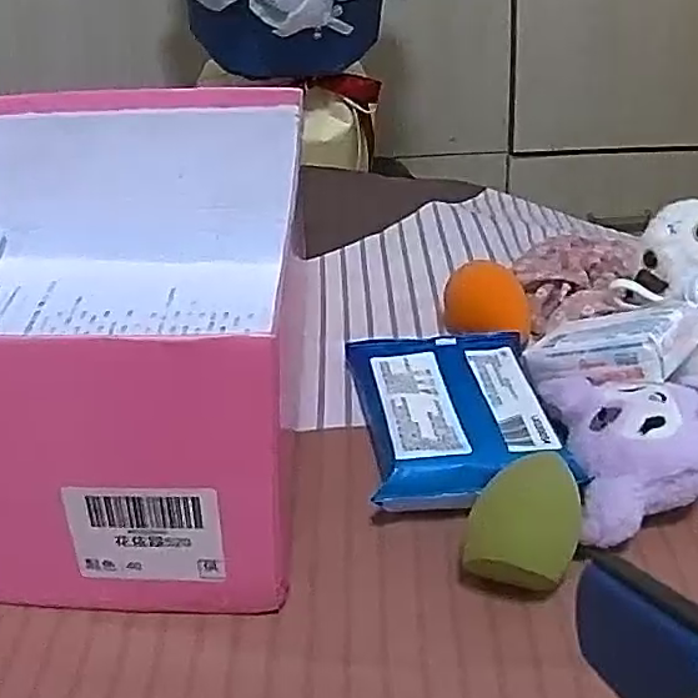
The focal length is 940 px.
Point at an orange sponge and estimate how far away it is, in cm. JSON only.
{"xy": [487, 301], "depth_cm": 44.8}
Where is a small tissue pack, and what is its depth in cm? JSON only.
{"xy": [616, 345], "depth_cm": 37.6}
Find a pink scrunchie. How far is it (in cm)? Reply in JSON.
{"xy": [578, 260], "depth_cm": 47.3}
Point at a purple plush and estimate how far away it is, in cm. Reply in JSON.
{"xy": [684, 438], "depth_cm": 32.7}
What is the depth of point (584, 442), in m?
0.349
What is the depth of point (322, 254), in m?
0.564
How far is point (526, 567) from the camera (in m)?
0.297
